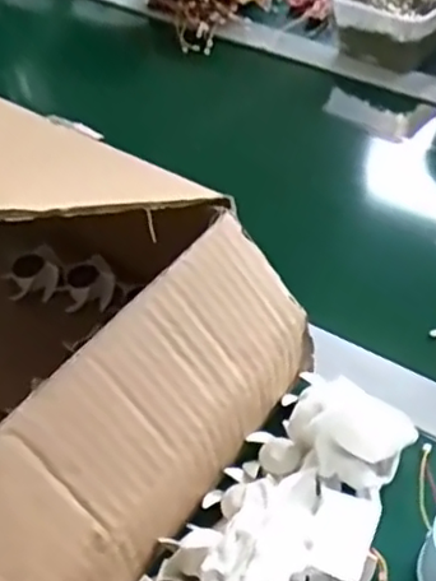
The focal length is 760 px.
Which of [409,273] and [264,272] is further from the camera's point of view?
[409,273]

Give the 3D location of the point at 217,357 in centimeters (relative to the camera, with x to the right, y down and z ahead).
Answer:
(0.0, 3.7, 42.2)

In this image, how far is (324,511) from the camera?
0.413 meters

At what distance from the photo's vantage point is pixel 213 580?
37.4 centimetres

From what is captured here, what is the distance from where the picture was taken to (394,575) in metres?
0.411

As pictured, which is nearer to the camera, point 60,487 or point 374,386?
point 60,487

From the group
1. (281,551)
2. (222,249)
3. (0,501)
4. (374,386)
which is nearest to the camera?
(0,501)

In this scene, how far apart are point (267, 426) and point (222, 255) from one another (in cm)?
11.9

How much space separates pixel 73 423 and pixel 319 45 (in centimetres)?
60.2

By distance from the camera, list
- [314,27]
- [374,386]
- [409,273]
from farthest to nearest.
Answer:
[409,273] > [314,27] > [374,386]

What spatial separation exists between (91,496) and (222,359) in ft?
0.339

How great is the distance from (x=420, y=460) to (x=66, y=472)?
0.700 feet

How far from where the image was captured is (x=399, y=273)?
2.404 m

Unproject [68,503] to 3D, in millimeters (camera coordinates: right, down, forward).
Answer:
(-70, 101, 360)

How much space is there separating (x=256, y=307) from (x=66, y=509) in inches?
6.12

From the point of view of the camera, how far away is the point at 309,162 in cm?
218.0

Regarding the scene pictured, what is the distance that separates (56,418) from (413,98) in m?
0.582

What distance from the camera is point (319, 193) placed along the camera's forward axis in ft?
7.420

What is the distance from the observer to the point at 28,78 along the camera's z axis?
1654 mm

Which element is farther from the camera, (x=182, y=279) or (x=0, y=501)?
(x=182, y=279)

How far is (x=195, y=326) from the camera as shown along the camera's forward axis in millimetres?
415

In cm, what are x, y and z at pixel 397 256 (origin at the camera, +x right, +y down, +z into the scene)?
(57.0, -10.7, 238.7)

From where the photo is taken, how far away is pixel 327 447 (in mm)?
426
